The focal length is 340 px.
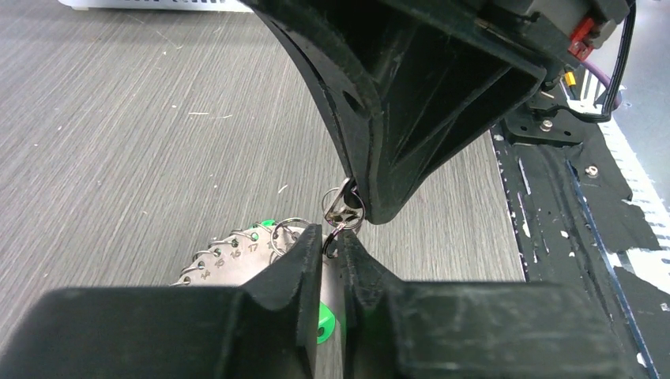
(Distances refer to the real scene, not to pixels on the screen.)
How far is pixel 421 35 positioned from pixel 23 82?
39.1 centimetres

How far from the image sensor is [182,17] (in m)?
0.39

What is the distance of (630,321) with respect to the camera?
0.22 metres

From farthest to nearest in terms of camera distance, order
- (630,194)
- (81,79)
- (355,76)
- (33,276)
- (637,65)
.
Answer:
(637,65) → (81,79) → (630,194) → (33,276) → (355,76)

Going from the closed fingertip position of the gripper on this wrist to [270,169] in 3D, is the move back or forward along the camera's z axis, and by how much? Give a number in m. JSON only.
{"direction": "forward", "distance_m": 0.122}

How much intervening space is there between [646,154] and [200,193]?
1.275 feet

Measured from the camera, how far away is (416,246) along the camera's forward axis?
0.24 m

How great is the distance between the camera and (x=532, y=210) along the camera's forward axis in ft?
0.87

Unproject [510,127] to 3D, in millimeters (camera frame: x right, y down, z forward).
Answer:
(158, -58, 306)

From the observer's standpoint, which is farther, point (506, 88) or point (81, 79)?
point (81, 79)

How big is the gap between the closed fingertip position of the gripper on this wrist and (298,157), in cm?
14.2

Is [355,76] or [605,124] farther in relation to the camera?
[605,124]

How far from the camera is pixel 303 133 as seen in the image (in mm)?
296

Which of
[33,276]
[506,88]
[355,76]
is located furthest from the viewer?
[33,276]

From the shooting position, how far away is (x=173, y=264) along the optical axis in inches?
8.65

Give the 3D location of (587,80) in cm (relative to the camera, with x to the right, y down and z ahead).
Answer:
(28.3, -12.4, 37.8)

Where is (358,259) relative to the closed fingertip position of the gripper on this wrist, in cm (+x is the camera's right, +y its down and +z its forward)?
(0.9, 0.2, -4.8)

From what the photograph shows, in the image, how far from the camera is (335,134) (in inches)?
4.37

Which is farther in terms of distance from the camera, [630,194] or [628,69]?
[628,69]

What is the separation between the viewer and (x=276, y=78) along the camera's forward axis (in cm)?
33.9

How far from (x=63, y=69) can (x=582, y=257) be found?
0.48 meters

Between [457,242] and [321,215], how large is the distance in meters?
0.10

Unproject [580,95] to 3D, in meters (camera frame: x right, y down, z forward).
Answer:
(0.264, -0.103, 0.363)

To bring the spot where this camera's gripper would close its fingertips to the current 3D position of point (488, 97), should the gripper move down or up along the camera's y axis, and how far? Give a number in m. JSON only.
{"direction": "up", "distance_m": 0.048}

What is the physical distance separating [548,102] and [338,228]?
0.29 metres

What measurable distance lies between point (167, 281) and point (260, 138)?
134 mm

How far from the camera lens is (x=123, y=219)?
0.24m
